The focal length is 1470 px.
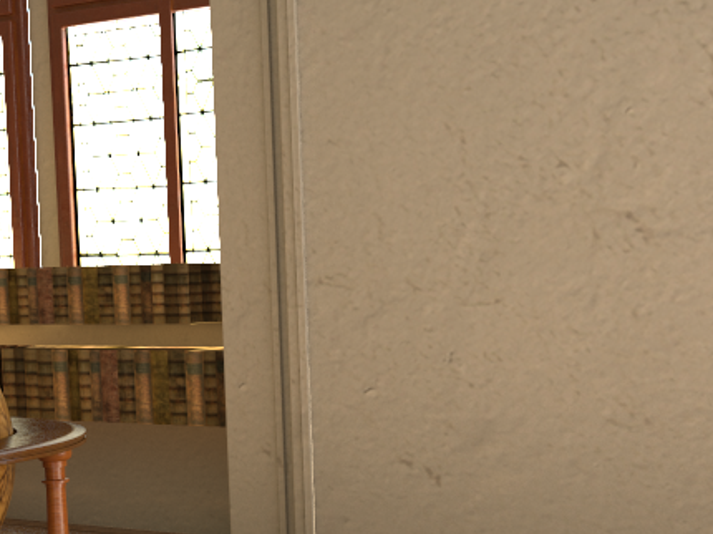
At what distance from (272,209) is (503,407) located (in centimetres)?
139

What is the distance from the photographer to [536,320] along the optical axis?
219 inches

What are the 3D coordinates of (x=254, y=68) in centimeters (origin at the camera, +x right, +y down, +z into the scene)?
(-43, -84, 640)

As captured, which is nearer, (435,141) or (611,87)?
(611,87)

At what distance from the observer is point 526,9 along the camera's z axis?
18.3ft

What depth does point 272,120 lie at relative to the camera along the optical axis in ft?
20.8

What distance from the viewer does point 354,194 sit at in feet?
19.8

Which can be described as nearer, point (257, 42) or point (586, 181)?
point (586, 181)

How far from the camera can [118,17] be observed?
26.1ft

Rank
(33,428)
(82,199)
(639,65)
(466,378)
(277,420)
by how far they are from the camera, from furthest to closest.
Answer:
(82,199) > (277,420) > (466,378) > (639,65) > (33,428)

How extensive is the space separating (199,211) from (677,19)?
3.21m

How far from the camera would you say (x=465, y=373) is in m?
5.75

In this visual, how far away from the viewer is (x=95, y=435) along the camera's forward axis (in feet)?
26.9

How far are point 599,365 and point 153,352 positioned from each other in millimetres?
2512

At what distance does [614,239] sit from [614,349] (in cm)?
40

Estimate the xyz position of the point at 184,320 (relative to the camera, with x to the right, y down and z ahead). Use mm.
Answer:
(-804, 257, 6984)

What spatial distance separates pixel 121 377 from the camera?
7.21 m

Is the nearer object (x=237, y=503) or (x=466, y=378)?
(x=466, y=378)

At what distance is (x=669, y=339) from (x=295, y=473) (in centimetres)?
179

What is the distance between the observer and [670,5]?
5.26 meters

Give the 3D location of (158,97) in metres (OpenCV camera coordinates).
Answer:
(-1.03, -0.88, 7.88)

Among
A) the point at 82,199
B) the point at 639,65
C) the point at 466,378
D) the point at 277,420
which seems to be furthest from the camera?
the point at 82,199

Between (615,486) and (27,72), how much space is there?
4.50m
